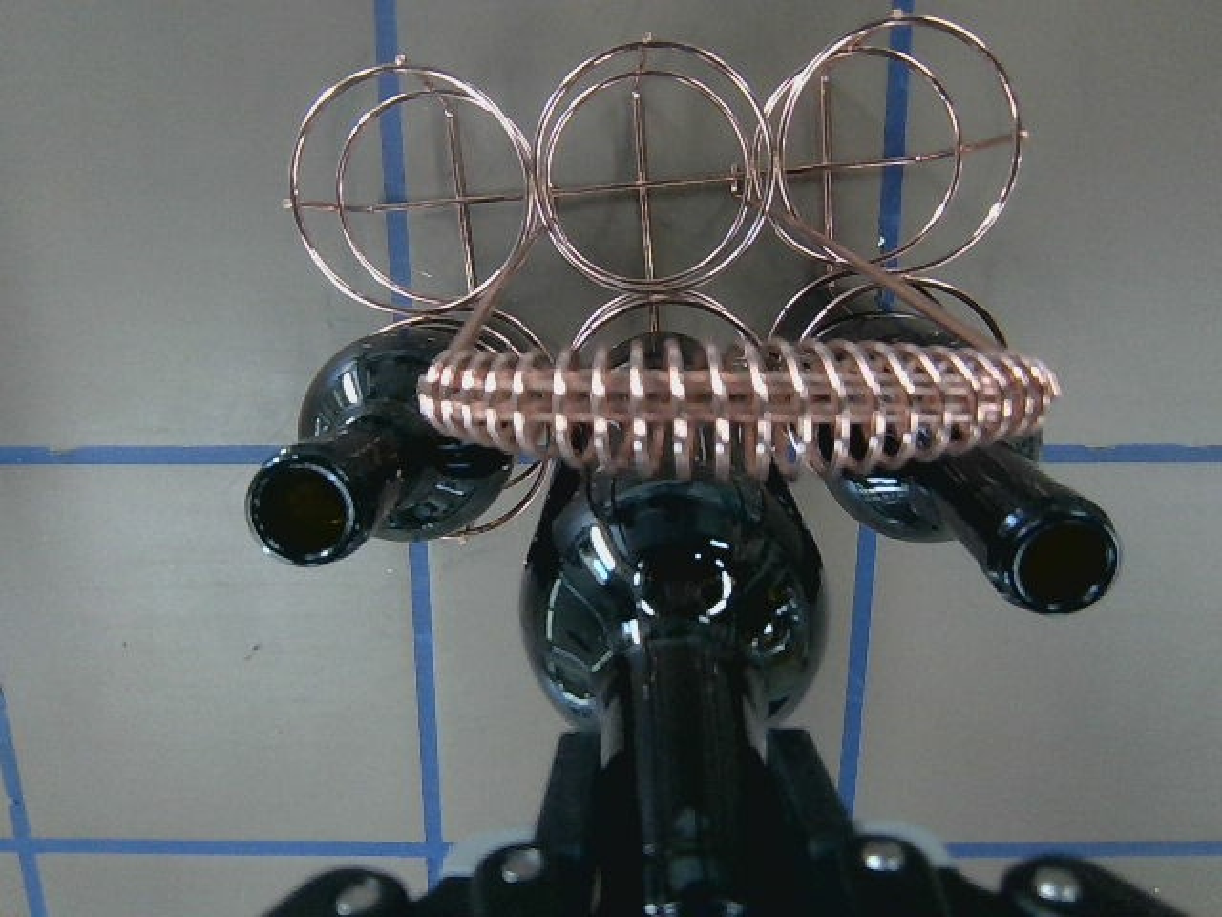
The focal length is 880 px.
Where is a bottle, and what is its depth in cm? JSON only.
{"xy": [367, 472], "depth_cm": 21.0}
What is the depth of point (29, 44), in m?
0.410
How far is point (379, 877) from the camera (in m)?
0.107
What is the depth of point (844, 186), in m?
0.426
